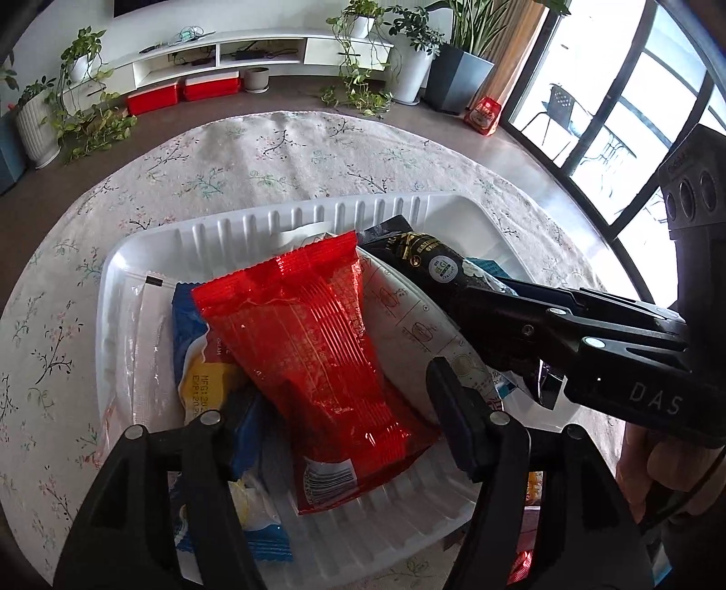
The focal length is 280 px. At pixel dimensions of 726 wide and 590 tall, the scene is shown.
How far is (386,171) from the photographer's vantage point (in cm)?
25.2

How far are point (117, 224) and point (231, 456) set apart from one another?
22.1 centimetres

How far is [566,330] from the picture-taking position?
83mm

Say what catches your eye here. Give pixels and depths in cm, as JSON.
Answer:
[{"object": "white ribbed plastic tray", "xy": [363, 213], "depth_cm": 18.9}, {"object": "glossy red foil snack packet", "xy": [313, 358], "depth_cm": 9.8}]

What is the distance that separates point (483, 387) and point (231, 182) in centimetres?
22.9

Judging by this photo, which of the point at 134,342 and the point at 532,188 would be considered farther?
the point at 532,188

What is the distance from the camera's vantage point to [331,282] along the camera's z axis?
0.350ft

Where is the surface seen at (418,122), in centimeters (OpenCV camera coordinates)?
(40.4, -105.3, 149.1)

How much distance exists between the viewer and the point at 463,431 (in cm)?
6.9

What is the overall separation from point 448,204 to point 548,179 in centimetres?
218.1

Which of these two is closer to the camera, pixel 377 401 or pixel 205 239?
pixel 377 401

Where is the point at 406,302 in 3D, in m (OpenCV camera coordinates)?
(0.024, 0.005, 0.129)

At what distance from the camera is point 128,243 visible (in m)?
0.125

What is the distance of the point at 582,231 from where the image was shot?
4.577 ft

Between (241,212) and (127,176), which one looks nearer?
(241,212)

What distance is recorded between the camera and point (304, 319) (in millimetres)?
99

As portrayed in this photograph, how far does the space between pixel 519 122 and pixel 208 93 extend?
2569mm

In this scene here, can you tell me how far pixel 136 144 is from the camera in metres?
0.905
